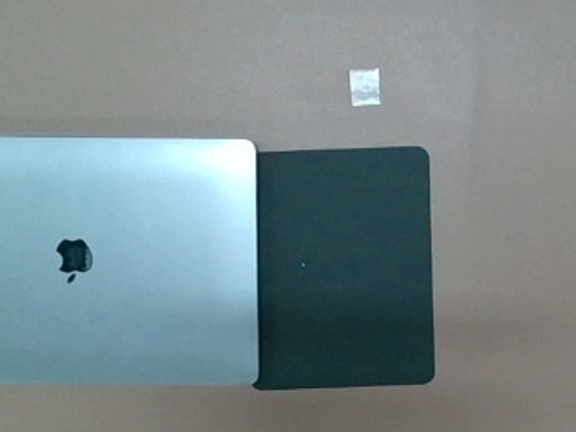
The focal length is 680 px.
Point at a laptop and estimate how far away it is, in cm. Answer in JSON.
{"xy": [63, 258], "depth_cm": 56.5}
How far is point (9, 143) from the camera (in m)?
0.554
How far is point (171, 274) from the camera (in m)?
0.568
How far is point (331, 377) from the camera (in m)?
0.592
